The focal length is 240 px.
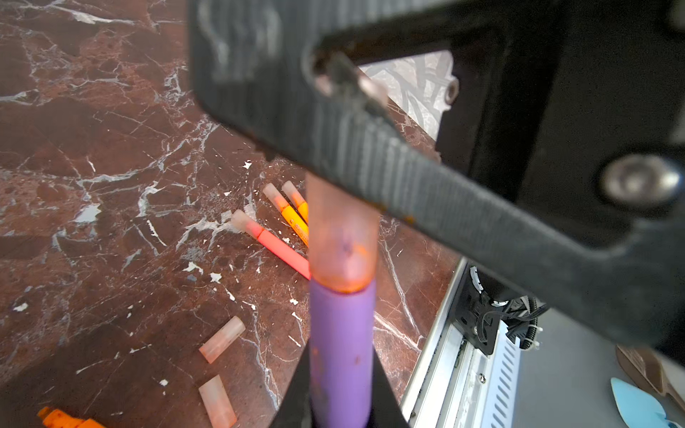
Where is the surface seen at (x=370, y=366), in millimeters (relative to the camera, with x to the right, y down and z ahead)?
(7, 34, 57)

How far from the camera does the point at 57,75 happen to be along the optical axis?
0.273 metres

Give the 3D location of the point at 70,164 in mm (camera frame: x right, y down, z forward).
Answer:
(-265, -44, 235)

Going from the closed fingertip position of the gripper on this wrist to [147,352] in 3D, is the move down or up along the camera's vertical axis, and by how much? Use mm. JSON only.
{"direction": "down", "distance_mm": 54}

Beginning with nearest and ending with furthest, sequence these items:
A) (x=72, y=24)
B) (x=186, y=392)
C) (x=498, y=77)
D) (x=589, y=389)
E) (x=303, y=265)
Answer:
(x=498, y=77) < (x=186, y=392) < (x=303, y=265) < (x=72, y=24) < (x=589, y=389)

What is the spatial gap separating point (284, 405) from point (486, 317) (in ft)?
1.196

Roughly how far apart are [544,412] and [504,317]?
0.108 metres

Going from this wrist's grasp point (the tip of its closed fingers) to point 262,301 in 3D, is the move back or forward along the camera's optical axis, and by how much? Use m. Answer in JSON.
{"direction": "forward", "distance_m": 0.151}

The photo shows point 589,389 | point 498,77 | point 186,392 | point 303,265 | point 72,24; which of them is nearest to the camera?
point 498,77

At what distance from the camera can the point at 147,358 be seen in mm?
191

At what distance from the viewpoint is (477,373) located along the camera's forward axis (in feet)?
0.987

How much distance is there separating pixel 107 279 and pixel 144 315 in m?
0.044

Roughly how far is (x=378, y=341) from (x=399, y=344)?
2.7cm

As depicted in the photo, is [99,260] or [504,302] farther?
[504,302]

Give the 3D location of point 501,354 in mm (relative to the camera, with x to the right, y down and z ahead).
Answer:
(221, 182, 330)

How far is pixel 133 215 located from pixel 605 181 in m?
0.316

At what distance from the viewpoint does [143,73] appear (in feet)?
1.054

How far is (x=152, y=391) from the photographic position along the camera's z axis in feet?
0.602

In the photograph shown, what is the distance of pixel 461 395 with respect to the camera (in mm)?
280

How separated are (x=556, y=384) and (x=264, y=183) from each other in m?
0.484

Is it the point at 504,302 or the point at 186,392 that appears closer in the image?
the point at 186,392

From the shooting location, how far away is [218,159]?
0.304 m

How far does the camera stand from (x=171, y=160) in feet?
0.914

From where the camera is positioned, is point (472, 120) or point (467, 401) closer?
point (472, 120)

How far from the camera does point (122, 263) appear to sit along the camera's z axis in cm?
21.4

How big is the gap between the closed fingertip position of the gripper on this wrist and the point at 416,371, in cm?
23.2

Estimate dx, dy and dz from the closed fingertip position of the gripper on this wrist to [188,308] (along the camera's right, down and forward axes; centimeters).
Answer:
(-13.7, 3.0, 12.3)
